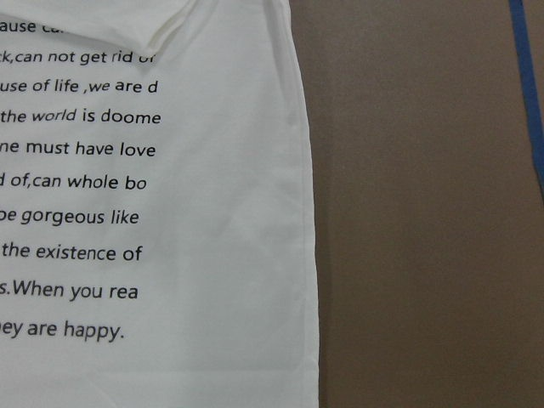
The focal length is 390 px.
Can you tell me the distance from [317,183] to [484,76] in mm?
137

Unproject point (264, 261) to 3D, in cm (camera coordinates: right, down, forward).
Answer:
(-0.5, 3.5, 23.7)

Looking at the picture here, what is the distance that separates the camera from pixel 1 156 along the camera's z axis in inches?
9.99

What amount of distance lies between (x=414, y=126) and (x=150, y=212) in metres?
0.18

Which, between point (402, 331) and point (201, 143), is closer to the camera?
point (402, 331)

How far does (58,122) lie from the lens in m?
0.26

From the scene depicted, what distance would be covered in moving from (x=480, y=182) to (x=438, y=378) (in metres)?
0.12

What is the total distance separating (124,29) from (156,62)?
0.112ft

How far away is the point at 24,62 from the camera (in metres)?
0.27

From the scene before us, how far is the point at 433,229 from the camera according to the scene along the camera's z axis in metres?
0.24

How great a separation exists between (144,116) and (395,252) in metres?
0.18

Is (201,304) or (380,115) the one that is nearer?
(201,304)

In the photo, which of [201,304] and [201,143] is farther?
[201,143]

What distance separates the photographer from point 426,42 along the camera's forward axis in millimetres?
272

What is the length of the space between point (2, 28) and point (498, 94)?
34.5cm

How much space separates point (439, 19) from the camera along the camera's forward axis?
0.28 metres

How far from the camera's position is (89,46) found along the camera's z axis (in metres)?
0.27

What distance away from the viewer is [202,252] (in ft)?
0.79

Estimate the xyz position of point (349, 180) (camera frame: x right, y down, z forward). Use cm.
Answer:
(4.9, -1.4, 25.1)

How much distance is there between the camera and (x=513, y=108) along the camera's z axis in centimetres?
26.0

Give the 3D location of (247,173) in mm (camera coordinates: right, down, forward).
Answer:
(-16, -19, 251)
